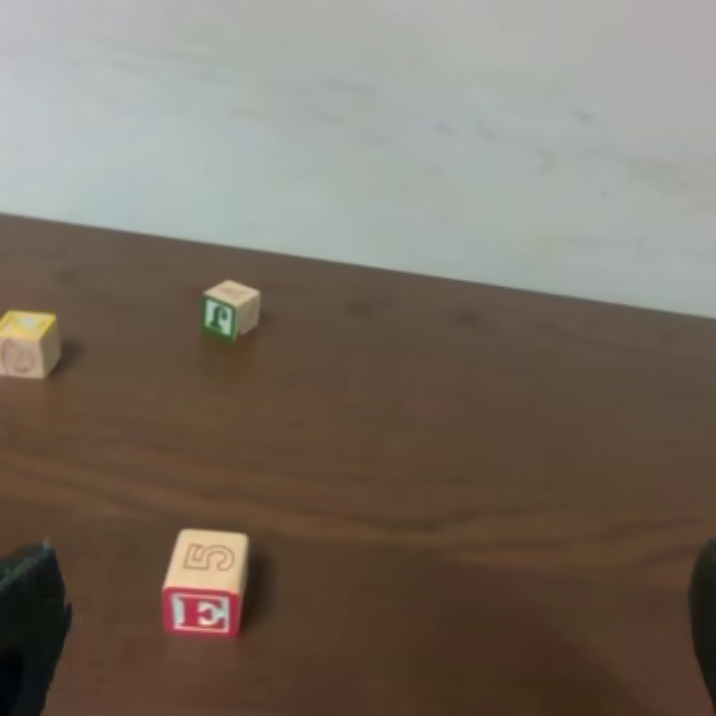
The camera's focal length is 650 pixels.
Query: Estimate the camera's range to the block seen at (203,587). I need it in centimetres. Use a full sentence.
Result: The block seen at (203,587) is at a depth of 25.2 centimeters.
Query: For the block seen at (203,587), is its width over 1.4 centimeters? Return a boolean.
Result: True
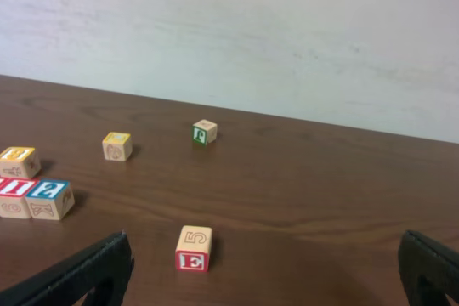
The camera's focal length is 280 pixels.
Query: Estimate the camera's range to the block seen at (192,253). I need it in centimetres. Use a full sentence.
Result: The block seen at (192,253) is at a depth of 25.4 centimeters.
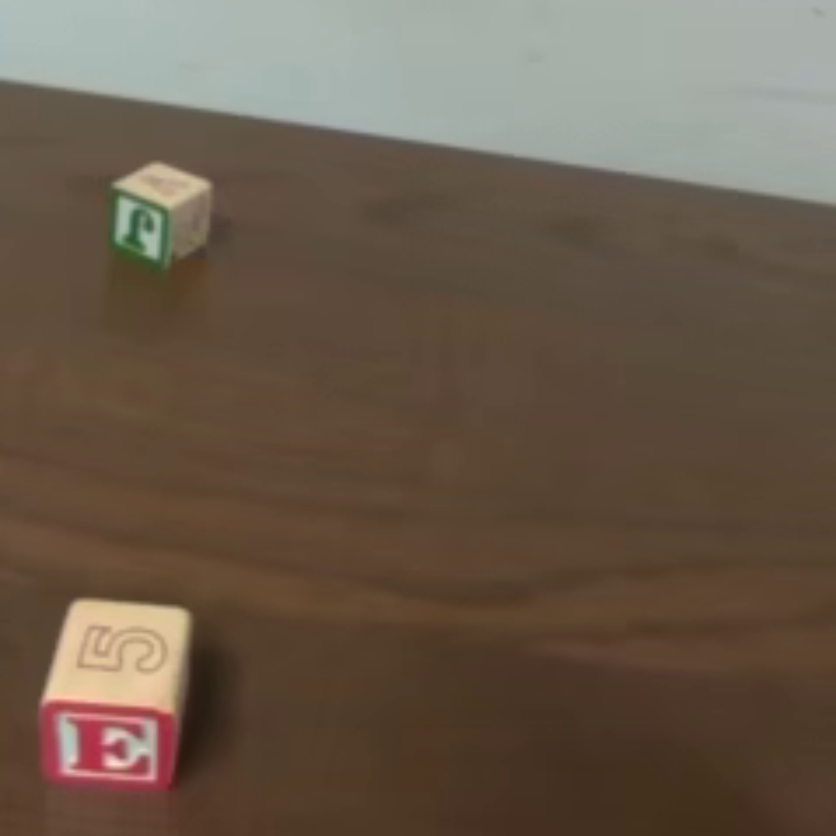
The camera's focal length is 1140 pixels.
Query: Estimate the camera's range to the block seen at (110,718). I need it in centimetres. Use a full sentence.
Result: The block seen at (110,718) is at a depth of 25.5 centimeters.
